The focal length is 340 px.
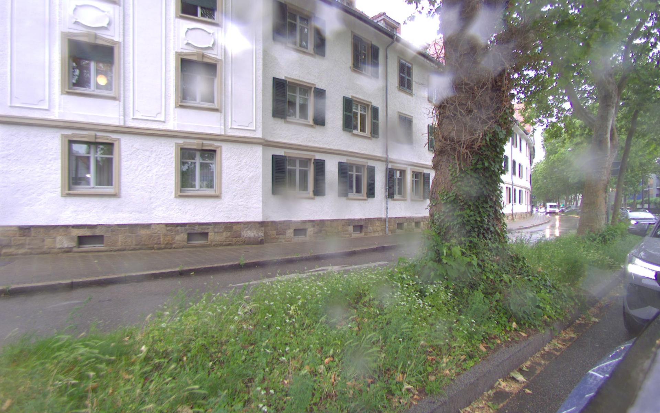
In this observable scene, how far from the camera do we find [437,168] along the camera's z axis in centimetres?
513

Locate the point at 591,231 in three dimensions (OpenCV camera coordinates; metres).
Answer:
(7.89, 0.81, 10.11)

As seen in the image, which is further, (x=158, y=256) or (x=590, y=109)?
(x=590, y=109)

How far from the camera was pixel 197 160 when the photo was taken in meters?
12.1

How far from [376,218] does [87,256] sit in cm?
1191

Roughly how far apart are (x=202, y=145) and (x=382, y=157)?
29.8 feet

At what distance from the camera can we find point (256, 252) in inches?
423

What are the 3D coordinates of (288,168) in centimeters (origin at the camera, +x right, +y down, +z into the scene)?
(-156, -139, 1453)

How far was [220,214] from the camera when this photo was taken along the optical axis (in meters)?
12.2

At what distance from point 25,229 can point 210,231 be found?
5107mm

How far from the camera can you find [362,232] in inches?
651

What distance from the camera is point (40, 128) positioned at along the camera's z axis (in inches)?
398

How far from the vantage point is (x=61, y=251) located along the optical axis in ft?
33.6

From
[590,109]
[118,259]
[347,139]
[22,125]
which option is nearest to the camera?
[118,259]

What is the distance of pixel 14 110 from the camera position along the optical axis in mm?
9850

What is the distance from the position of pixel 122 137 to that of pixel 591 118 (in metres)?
15.3

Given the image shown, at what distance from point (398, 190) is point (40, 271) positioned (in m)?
15.3

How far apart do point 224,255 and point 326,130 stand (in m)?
7.30

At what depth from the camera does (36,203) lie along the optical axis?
10.1 meters

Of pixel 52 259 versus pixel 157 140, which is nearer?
pixel 52 259

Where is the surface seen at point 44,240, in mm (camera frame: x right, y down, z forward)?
(-8298, 1072, 10061)

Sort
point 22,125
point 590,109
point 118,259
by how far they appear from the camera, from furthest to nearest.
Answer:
point 590,109 → point 22,125 → point 118,259

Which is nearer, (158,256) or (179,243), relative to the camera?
(158,256)
